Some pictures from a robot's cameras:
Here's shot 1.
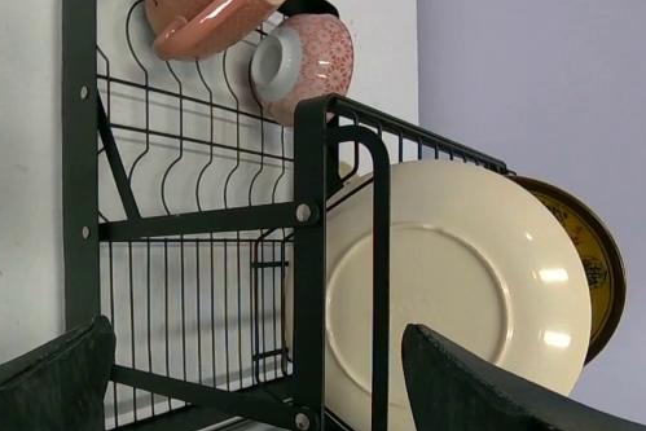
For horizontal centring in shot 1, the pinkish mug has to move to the right.
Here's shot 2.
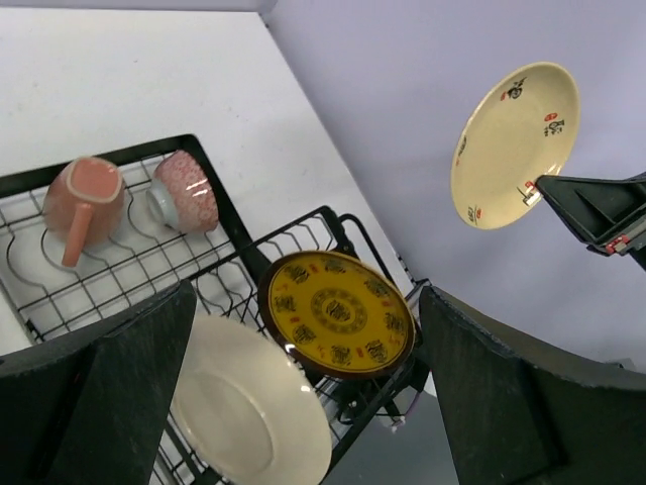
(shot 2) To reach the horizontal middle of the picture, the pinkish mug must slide right.
